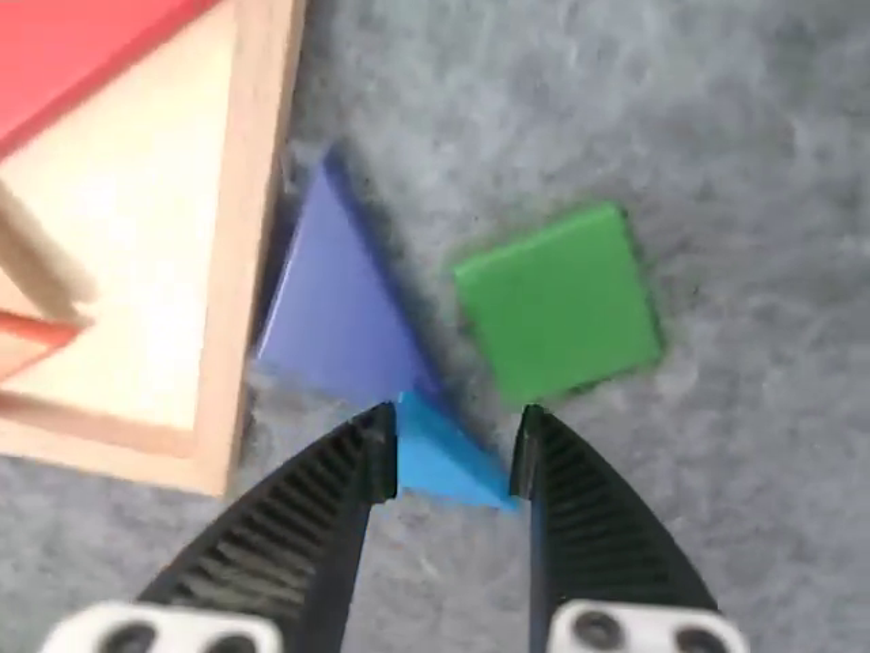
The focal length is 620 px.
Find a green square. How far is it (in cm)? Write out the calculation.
Position in the image: (560, 306)
Edge pixels: (472, 336), (643, 279)
Apparent span = √((643 - 472)² + (336 - 279)²) = 180 px
True span ≈ 3.8 cm
Depth = focal length · true span / apparent span = 620 · 3.8 / 180 = 13.1 cm
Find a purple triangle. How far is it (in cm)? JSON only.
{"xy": [340, 306], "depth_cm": 13.1}
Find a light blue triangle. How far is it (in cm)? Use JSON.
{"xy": [441, 457], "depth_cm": 13.7}
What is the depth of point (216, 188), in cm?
12.2
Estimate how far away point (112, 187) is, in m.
0.124
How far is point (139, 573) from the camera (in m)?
0.170
